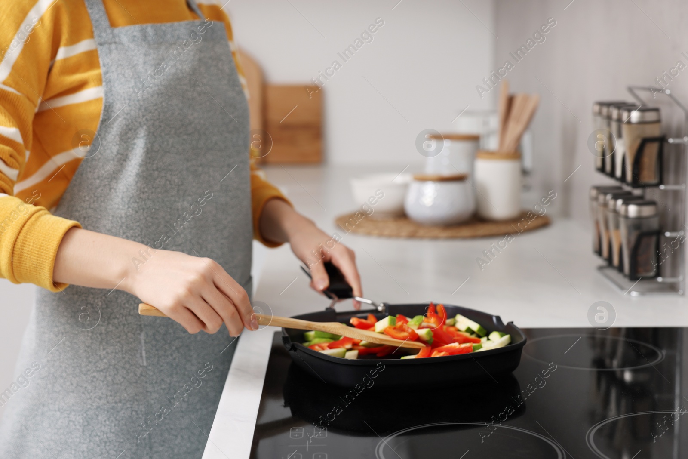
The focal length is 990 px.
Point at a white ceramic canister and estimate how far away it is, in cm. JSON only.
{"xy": [440, 199], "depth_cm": 166.6}
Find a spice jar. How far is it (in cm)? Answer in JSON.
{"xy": [639, 238], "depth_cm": 129.2}
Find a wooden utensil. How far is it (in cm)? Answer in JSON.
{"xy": [309, 325], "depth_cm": 106.3}
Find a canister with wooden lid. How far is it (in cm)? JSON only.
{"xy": [498, 184], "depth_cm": 171.8}
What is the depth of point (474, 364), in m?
1.009
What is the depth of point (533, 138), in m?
2.057
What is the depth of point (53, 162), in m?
1.109
